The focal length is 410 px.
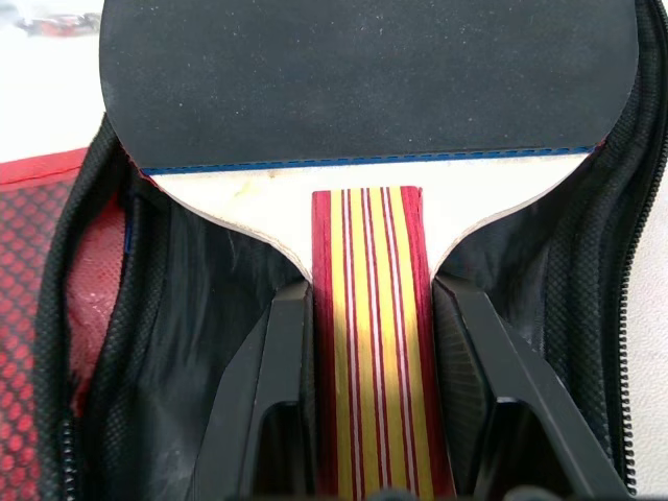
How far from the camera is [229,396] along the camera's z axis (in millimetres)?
61

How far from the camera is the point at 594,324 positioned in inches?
4.16

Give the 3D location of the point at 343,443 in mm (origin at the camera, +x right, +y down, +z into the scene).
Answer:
(3, 34, 74)

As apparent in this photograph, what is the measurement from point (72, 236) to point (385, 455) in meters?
0.102

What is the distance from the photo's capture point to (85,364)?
10.7 centimetres

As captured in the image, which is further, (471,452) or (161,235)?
(161,235)

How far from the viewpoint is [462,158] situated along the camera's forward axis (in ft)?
0.341

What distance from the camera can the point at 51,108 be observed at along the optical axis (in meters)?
0.175

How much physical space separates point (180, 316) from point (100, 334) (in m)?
0.020

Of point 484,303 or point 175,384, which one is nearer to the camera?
point 484,303

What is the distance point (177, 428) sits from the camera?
0.342 ft

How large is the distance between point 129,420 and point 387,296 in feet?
0.245

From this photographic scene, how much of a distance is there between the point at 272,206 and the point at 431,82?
0.054 m

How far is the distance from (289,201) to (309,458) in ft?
0.189

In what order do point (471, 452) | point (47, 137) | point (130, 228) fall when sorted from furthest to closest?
point (47, 137), point (130, 228), point (471, 452)

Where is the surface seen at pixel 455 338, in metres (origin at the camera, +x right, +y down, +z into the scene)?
(0.022, 0.015, 0.070)

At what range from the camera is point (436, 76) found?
0.359 ft

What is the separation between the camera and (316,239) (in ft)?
0.305

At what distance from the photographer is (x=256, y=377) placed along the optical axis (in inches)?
2.49

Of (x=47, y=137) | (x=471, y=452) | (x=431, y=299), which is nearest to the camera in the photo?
(x=471, y=452)

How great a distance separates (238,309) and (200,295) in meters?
0.012

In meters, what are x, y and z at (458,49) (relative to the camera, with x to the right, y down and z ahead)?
(0.035, -0.054, 0.111)

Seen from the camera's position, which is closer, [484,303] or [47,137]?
[484,303]
